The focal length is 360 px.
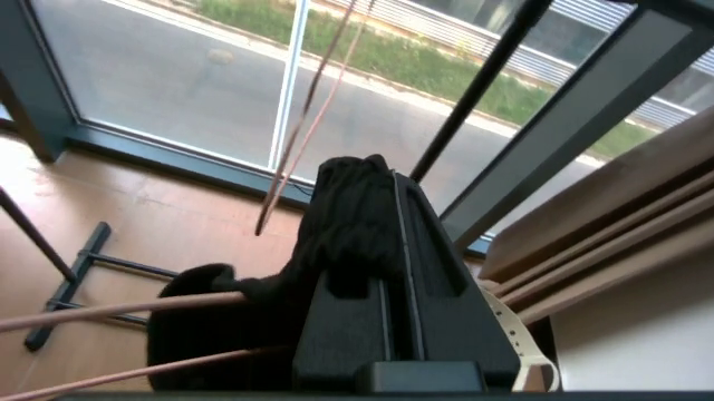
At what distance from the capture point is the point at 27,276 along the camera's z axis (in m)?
1.004

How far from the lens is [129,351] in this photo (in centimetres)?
103.1
